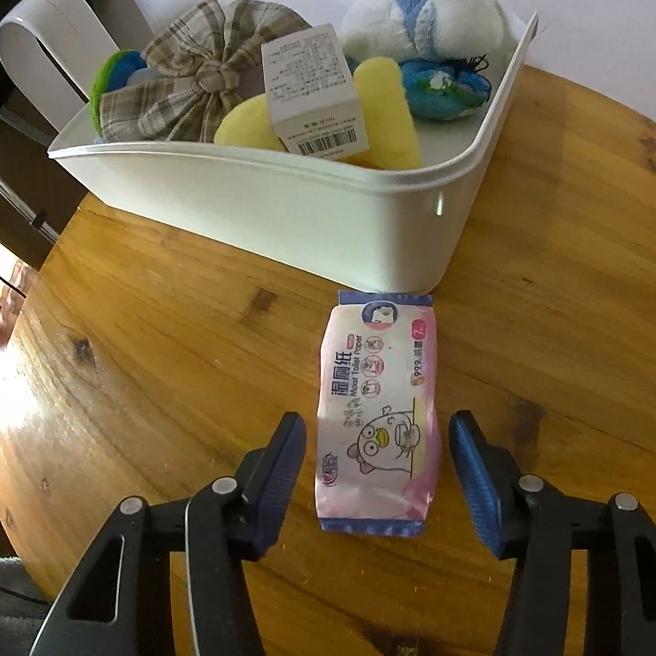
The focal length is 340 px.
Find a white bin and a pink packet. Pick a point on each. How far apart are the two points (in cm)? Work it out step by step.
White bin: pixel (369, 231), depth ≈ 10.3 cm
Pink packet: pixel (378, 445), depth ≈ 10.4 cm
Difference in the image plane ≈ 6.9 cm
Depth difference = 10.4 - 10.3 = 0.1 cm
Straight-line distance = √(difference in the image plane² + depth difference²) = √(6.9² + 0.1²) = 6.9 cm
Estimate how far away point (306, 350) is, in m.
0.141
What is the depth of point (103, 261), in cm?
17.5
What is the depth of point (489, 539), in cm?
6.9
